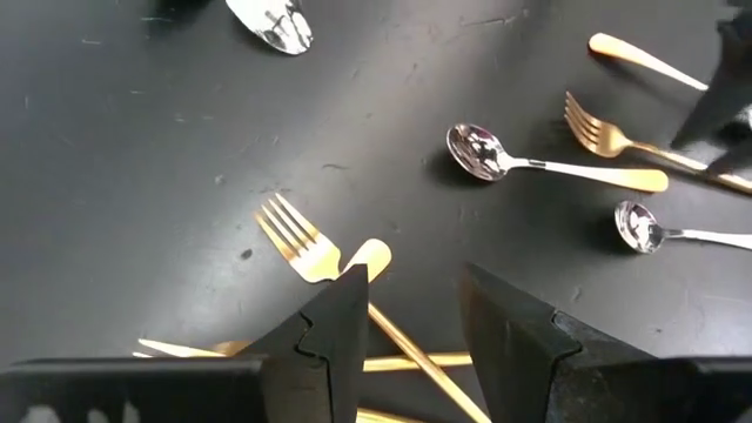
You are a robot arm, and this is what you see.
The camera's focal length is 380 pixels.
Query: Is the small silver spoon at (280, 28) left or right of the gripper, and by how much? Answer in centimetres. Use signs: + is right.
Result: -7.4
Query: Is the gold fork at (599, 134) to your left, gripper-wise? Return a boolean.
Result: false
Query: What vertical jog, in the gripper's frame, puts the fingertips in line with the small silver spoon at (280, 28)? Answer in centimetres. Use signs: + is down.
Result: -8.5
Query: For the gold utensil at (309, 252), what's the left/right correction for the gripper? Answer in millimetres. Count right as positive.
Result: -50
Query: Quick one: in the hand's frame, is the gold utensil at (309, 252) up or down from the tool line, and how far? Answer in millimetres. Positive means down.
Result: 38
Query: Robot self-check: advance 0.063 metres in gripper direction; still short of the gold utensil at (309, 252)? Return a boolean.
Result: true
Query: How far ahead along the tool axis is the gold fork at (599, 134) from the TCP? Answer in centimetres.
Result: 18.0
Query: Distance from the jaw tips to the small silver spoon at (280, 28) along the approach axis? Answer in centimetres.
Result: 17.0
